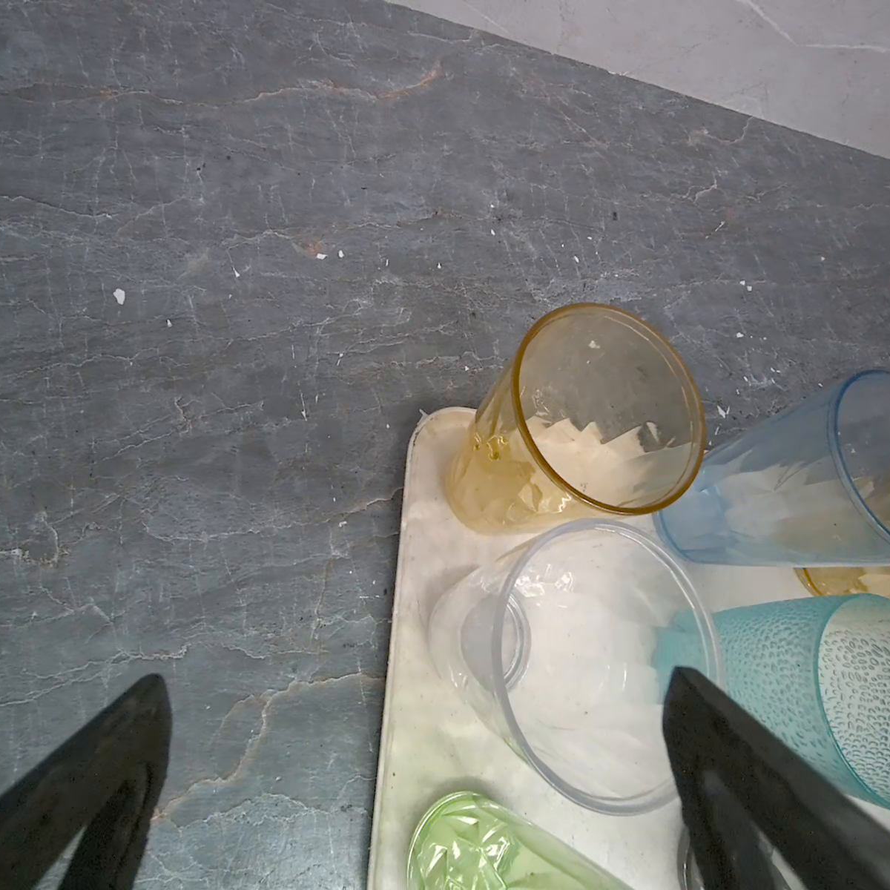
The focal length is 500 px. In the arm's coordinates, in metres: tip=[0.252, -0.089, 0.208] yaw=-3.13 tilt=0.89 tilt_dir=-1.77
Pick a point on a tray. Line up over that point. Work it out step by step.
Tray: pixel (443, 755)
Where the gripper would land: (333, 668)
Gap right in the picture ≈ 0.061 m
Gap up in the picture ≈ -0.041 m
Picture right, in the arm's axes = (cos(yaw), sin(yaw)) = (cos(-3.13), sin(-3.13)) = (-1.000, -0.012)
Picture up, in the arm's axes = (-sin(yaw), cos(yaw)) = (0.012, -1.000)
Move = gap right * picture right + gap up * picture up = 0.061 * (-1.000, -0.012) + (-0.041) * (0.012, -1.000) = (-0.061, 0.040) m
Goal = tip + move = (0.252, -0.089) + (-0.061, 0.040) = (0.191, -0.049) m
Length of the move = sqrt((-0.061)^2 + 0.040^2) = 0.073 m
Lined up already (within 0.02 m)? 0.073 >= 0.02, so no
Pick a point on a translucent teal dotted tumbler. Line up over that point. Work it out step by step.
Translucent teal dotted tumbler: pixel (838, 669)
Where the gripper would land: (333, 668)
Gap right in the picture ≈ 0.201 m
Gap up in the picture ≈ 0.001 m
Picture right, in the arm's axes = (cos(yaw), sin(yaw)) = (cos(-3.13), sin(-3.13)) = (-1.000, -0.012)
Picture up, in the arm's axes = (-sin(yaw), cos(yaw)) = (0.012, -1.000)
Move = gap right * picture right + gap up * picture up = 0.201 * (-1.000, -0.012) + 0.001 * (0.012, -1.000) = (-0.201, -0.003) m
Goal = tip + move = (0.252, -0.089) + (-0.201, -0.003) = (0.051, -0.092) m
Length of the move = sqrt((-0.201)^2 + (-0.003)^2) = 0.201 m
Lined up already (within 0.02 m)? 0.201 >= 0.02, so no
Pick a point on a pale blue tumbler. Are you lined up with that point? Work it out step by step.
Pale blue tumbler: pixel (818, 511)
Where the gripper would land: (333, 668)
Gap right in the picture ≈ 0.206 m
Gap up in the picture ≈ 0.063 m
Picture right, in the arm's axes = (cos(yaw), sin(yaw)) = (cos(-3.13), sin(-3.13)) = (-1.000, -0.012)
Picture up, in the arm's axes = (-sin(yaw), cos(yaw)) = (0.012, -1.000)
Move = gap right * picture right + gap up * picture up = 0.206 * (-1.000, -0.012) + 0.063 * (0.012, -1.000) = (-0.205, -0.065) m
Goal = tip + move = (0.252, -0.089) + (-0.205, -0.065) = (0.047, -0.154) m
Length of the move = sqrt((-0.205)^2 + (-0.065)^2) = 0.215 m
Lined up (within 0.02 m)? 0.215 >= 0.02, so no
